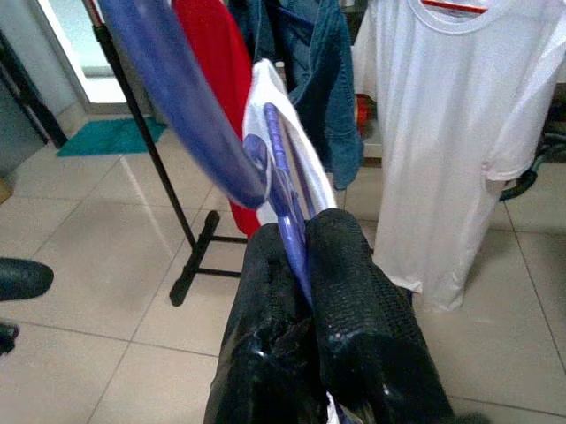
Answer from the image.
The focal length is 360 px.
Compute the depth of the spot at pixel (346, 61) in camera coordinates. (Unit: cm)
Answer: Along the camera's viewing axis, the spot at pixel (346, 61) is 49.0 centimeters out.
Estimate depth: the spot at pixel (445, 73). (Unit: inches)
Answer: Relative to the camera, the spot at pixel (445, 73) sits at a depth of 22.9 inches.
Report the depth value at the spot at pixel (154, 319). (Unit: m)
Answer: Looking through the camera, the spot at pixel (154, 319) is about 0.935 meters away.
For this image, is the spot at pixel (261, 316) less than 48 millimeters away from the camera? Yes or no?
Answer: no
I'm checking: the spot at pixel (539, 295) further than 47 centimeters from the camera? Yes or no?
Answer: yes
